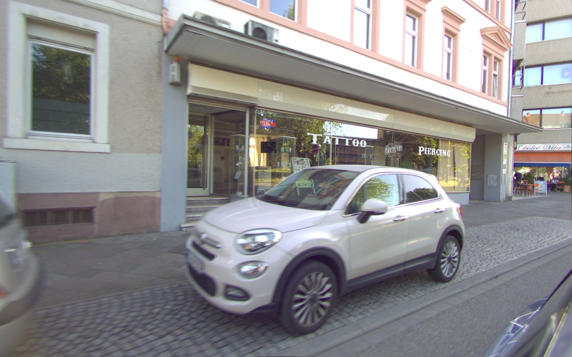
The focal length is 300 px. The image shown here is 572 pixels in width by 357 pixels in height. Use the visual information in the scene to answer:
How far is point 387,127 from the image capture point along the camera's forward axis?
33.1 feet

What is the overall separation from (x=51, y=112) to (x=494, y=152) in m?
18.9

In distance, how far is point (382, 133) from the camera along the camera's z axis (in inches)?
682

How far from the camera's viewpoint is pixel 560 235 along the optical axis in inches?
297

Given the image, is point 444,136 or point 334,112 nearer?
point 334,112

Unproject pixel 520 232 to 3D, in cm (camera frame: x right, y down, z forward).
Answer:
(616, 143, 763)

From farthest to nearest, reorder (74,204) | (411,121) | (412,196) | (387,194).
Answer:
(411,121) > (74,204) > (412,196) > (387,194)

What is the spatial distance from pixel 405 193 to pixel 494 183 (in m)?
15.7

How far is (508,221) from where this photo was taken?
9225 mm

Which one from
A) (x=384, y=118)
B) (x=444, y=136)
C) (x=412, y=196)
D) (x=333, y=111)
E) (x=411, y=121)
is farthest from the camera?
(x=444, y=136)

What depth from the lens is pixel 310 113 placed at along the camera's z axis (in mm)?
8269

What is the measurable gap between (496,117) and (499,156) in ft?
14.9

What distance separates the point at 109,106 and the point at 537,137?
112 ft

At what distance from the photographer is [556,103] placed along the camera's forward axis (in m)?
26.4

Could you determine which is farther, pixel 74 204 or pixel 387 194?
pixel 74 204

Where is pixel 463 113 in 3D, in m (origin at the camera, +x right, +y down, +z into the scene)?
(7.04, -2.31, 11.50)

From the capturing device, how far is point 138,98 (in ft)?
19.4

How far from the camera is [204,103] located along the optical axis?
266 inches

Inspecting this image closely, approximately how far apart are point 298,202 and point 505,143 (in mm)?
16923

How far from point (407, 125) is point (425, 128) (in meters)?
1.06

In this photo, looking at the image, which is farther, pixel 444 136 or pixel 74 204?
pixel 444 136

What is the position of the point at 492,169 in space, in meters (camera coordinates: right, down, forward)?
(11.42, -0.30, 16.04)

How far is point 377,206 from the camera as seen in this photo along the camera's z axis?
390 centimetres
